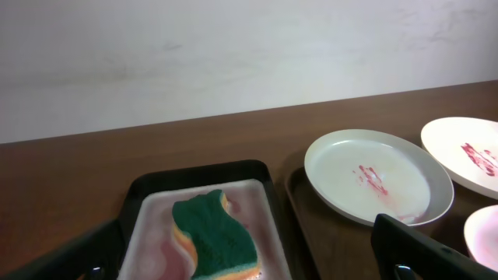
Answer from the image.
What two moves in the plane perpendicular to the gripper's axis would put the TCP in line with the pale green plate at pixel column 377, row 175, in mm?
right by 184mm and down by 133mm
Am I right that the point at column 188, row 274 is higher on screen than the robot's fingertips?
no
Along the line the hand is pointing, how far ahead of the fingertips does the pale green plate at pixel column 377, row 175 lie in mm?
235mm
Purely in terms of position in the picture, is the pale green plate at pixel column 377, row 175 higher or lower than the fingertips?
higher
